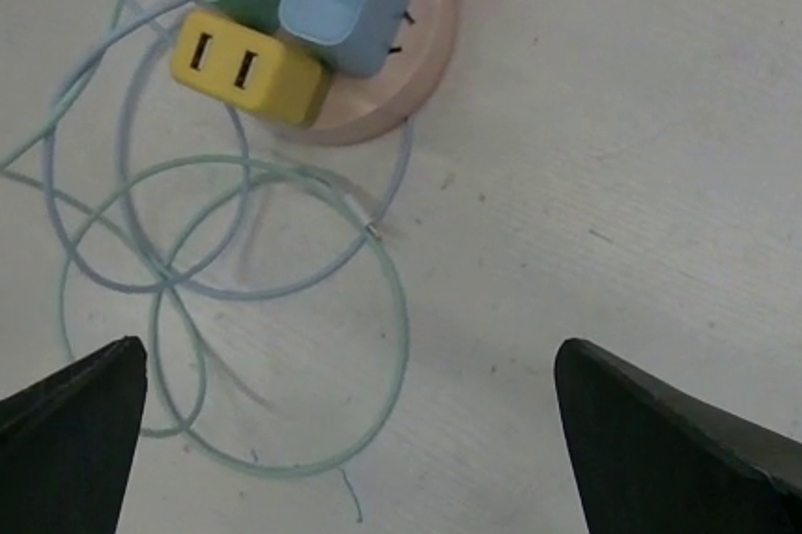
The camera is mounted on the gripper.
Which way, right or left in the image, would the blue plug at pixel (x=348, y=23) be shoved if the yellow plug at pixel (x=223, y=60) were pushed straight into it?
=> Right
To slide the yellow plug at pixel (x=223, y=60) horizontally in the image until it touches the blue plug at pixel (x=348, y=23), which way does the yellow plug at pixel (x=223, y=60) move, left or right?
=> Right
